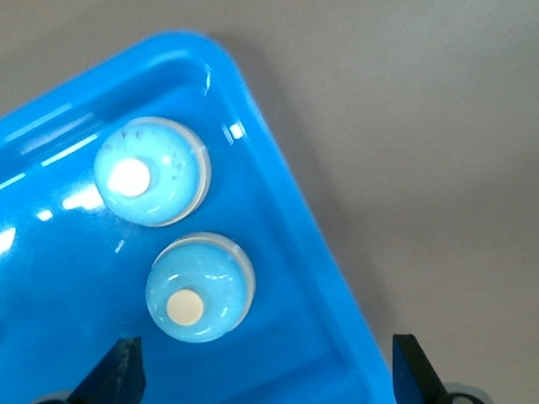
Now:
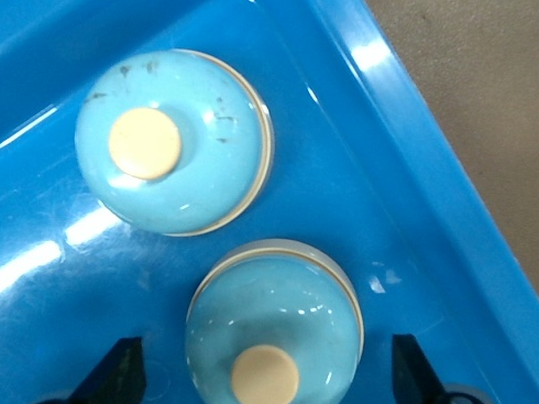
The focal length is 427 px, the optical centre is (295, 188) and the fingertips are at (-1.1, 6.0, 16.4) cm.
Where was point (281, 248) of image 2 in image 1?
[207, 238]
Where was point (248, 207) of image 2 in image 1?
[192, 211]
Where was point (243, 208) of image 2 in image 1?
[187, 213]
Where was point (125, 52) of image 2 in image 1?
[126, 113]
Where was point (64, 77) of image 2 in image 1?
[88, 126]
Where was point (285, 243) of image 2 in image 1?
[211, 235]
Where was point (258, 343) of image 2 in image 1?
[184, 288]
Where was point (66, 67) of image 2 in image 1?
[90, 121]
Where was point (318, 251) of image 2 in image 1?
[231, 241]
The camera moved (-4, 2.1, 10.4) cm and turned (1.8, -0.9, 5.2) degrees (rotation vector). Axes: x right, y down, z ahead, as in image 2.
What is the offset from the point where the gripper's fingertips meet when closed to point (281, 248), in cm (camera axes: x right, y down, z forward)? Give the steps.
Match in image 1: (207, 238)
Lens distortion: small
Without the rotation = (207, 238) rotated by (-1.8, 0.9, -5.2) degrees = (219, 259)
Parallax in x = 219 - 281 = -62 px
Pixels from centre = 219 - 295 = -76 px
Depth = (focal length · move right - pixels from centre · move ahead) / parallax = (427 · (-4) - (-76) · 10.4) / (-62) = (-1708 - (-790.4)) / (-62) = -917.6 / (-62) = 14.8 cm
Right of the camera = (x - centre x) · depth / focal length = (281 - 295) · 14.8 / 427 = -0.5 cm
Down from the camera = (y - centre y) · depth / focal length = (248 - 188) · 14.8 / 427 = 2.1 cm
From the fingertips = (right, down, depth) - fingertips = (-0.5, 2.1, 14.8) - (-1.1, 6.0, 16.4) = (0.6, -3.9, -1.6) cm
Between the fingers? no
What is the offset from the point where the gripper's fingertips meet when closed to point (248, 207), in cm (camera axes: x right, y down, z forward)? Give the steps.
Match in image 1: (192, 211)
Lens distortion: small
Without the rotation = (192, 211) rotated by (-1.8, 0.9, -5.2) degrees = (202, 233)
Parallax in x = 202 - 248 = -46 px
Pixels from centre = 202 - 295 = -93 px
Depth = (focal length · move right - pixels from centre · move ahead) / parallax = (427 · (-4) - (-93) · 10.4) / (-46) = (-1708 - (-967.2)) / (-46) = -740.8 / (-46) = 16.1 cm
Right of the camera = (x - centre x) · depth / focal length = (248 - 295) · 16.1 / 427 = -1.8 cm
Down from the camera = (y - centre y) · depth / focal length = (207 - 188) · 16.1 / 427 = 0.7 cm
From the fingertips = (right, down, depth) - fingertips = (-1.8, 0.7, 16.1) - (-1.1, 6.0, 16.4) = (-0.7, -5.3, -0.3) cm
Between the fingers? no
